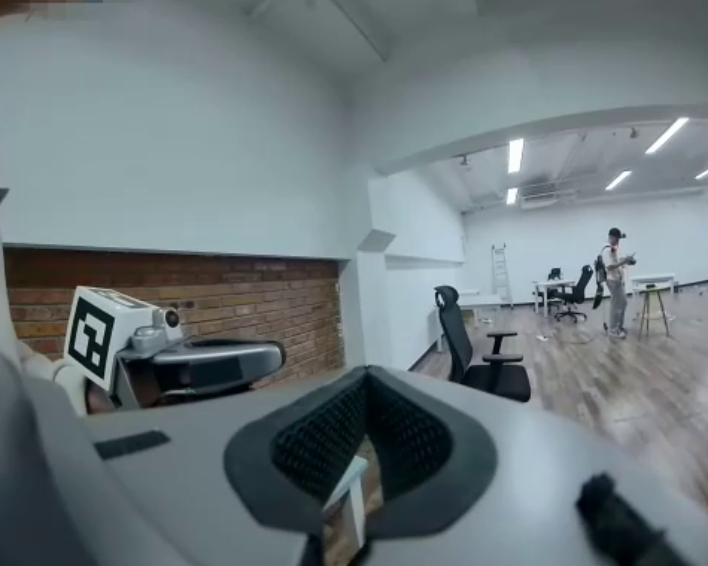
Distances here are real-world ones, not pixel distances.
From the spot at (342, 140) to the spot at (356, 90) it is 0.614 meters.
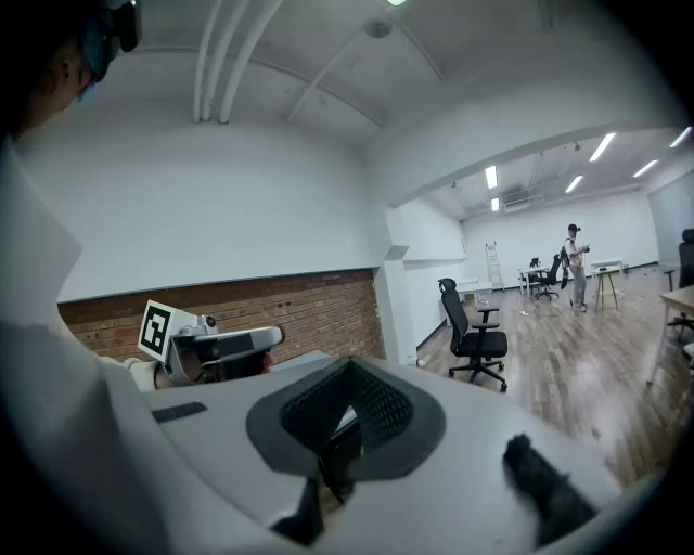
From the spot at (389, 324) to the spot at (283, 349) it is 1.232 meters.
